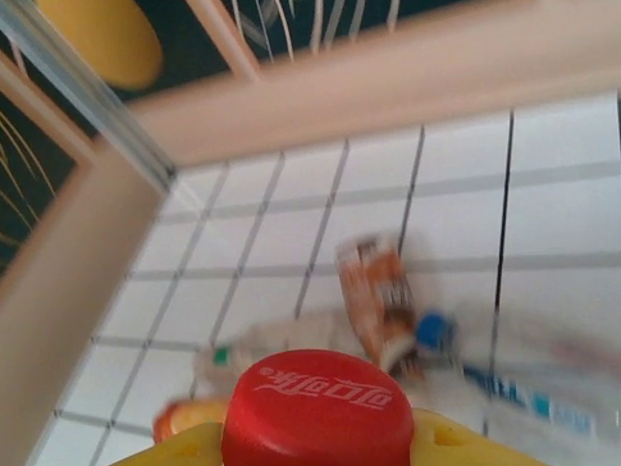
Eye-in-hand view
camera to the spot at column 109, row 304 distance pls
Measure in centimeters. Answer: 68.9 centimeters
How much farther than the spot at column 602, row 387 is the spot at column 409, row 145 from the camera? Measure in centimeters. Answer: 25.4 centimeters
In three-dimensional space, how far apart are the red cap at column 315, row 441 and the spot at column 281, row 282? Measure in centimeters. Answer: 50.0 centimeters
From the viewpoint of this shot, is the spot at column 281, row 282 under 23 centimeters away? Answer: no
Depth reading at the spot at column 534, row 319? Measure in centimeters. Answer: 41.2 centimeters
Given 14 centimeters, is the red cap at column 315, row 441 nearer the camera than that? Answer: yes
